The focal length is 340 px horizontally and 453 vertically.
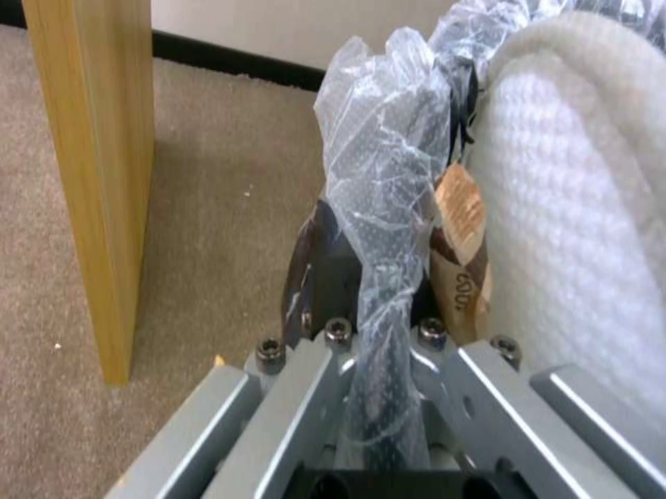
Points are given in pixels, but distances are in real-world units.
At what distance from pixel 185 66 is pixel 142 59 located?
1.328 ft

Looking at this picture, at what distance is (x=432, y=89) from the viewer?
11.6cm

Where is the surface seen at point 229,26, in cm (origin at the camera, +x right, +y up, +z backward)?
(-26.2, 43.4, -85.5)

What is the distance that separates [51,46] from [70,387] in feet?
1.023

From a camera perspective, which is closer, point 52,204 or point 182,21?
point 52,204

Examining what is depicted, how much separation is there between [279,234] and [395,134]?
529mm

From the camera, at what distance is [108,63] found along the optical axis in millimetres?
279

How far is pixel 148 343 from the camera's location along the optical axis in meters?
0.445

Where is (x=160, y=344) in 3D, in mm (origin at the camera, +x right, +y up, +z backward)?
(-230, -92, -449)

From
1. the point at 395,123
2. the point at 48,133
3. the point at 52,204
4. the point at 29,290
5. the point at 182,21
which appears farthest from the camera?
the point at 182,21

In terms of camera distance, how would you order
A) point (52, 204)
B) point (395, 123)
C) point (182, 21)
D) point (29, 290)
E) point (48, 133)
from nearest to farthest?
point (395, 123) < point (29, 290) < point (52, 204) < point (48, 133) < point (182, 21)

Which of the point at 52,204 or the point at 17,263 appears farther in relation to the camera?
the point at 52,204

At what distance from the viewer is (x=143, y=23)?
1.514 ft

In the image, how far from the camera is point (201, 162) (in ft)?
2.186

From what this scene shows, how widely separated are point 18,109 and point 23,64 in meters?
0.126

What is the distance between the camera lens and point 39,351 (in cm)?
40.4

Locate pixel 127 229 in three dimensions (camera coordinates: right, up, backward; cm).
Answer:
(-23.5, 2.1, -38.4)

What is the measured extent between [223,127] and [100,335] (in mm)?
483

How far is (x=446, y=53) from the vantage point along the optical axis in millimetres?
124

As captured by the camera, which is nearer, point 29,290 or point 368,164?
point 368,164

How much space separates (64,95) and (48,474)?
29.9 centimetres

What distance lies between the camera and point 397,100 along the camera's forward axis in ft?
0.376

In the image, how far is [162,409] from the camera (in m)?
0.409
